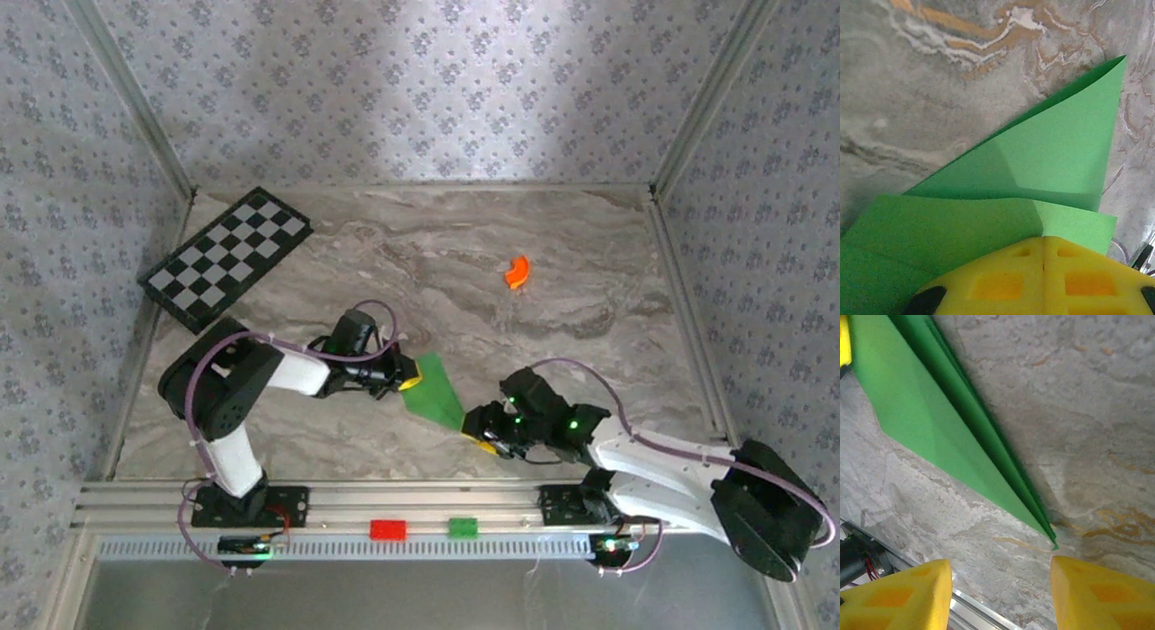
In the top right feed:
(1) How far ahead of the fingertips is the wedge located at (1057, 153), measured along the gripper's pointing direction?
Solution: 0.7 centimeters
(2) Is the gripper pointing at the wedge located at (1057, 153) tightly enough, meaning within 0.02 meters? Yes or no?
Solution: no
